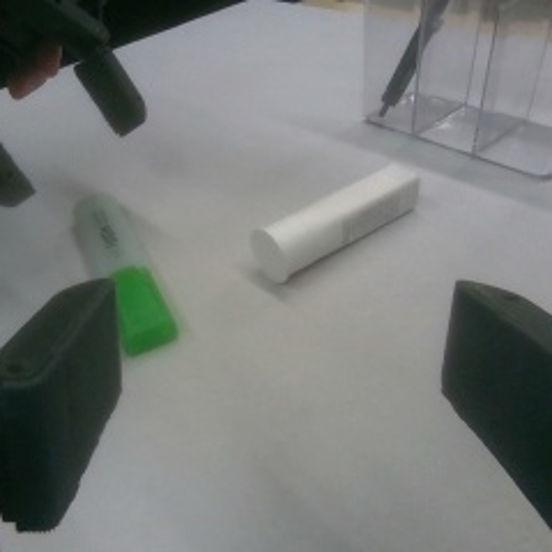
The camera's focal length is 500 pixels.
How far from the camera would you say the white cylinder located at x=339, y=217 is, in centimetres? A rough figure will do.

Roughly 23 cm.

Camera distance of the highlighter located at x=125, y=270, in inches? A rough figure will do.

I'd estimate 9 in.

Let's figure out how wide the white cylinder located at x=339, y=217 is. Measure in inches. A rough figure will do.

1 in or so.

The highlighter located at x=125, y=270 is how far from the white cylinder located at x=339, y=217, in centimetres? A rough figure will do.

About 10 cm.

